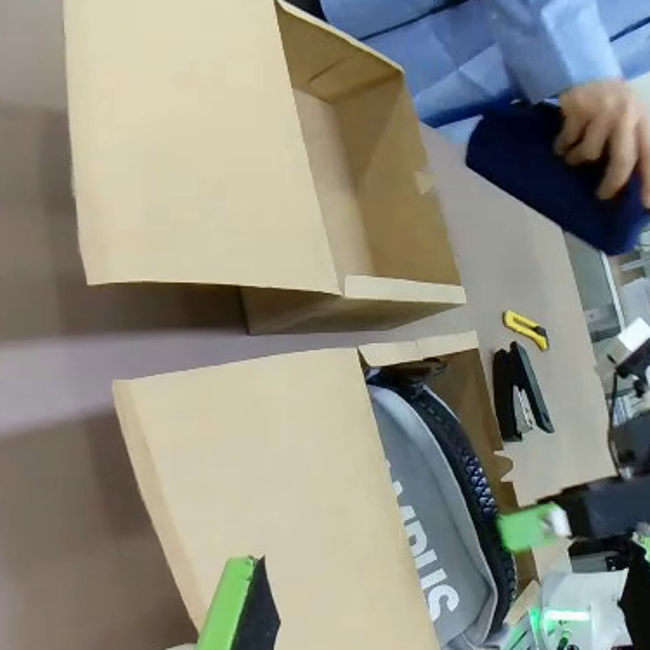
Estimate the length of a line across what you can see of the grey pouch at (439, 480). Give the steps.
Physical size ≈ 19.7 cm
Edge pixels: (410, 381), (489, 645)
Size in pixels = sqrt((489 - 410)^2 + (645 - 381)^2) = 276 px
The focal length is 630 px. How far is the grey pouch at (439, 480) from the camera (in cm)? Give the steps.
Depth = focal length * physical size / size in pixels = 630 * 19.7 / 276 = 45.0 cm
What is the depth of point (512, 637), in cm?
95.8
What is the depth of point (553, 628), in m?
1.027
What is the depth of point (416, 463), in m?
0.416
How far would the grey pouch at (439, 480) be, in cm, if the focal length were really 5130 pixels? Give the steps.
Depth = focal length * physical size / size in pixels = 5130 * 19.7 / 276 = 366.2 cm
